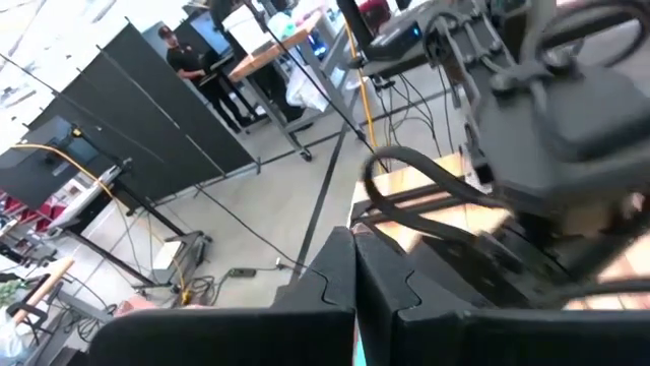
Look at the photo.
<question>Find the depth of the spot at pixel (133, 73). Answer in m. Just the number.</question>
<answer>3.08</answer>
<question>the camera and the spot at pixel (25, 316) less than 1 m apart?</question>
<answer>Nope.</answer>
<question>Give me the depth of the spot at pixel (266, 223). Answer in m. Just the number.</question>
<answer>2.81</answer>
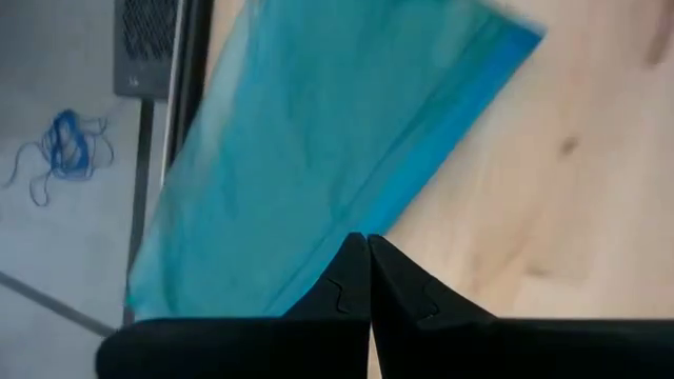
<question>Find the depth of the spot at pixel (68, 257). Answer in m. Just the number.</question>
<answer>1.63</answer>
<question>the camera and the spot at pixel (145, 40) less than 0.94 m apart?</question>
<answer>Yep.</answer>
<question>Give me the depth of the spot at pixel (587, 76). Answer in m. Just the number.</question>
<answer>0.23</answer>
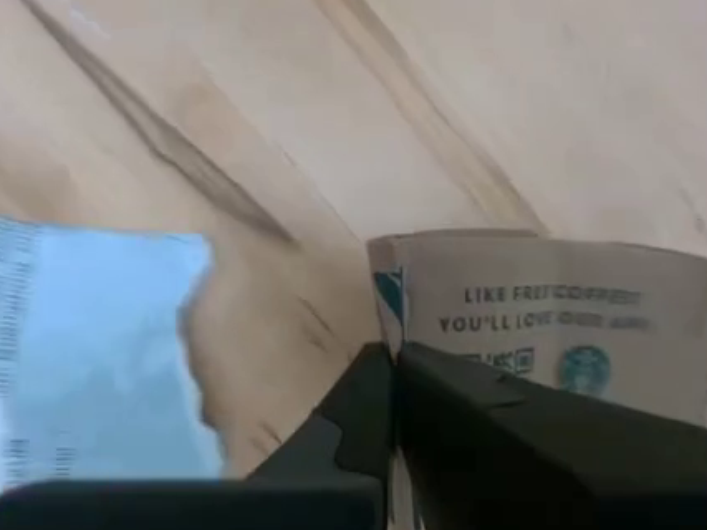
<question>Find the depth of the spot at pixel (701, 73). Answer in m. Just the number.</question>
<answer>0.17</answer>
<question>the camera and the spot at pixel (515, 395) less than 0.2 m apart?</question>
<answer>Yep.</answer>
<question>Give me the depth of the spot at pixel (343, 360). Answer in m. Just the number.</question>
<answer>0.15</answer>
